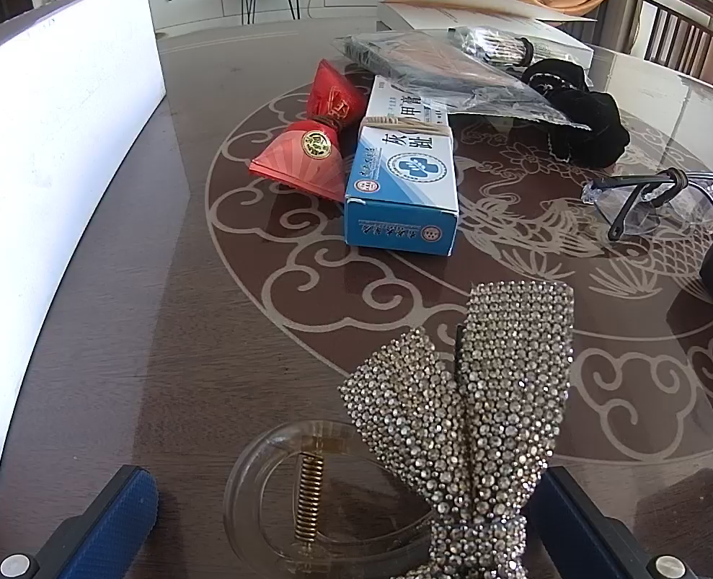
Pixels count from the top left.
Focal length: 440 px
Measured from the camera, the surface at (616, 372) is 139 millimetres away.
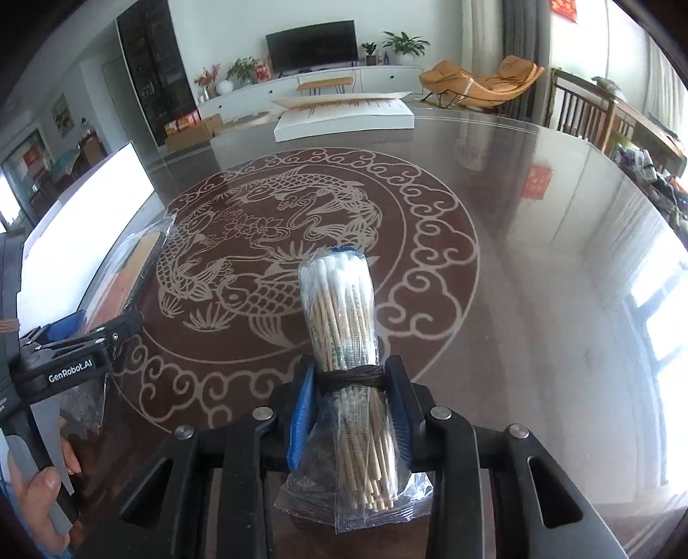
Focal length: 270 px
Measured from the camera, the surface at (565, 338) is 121 millimetres away.
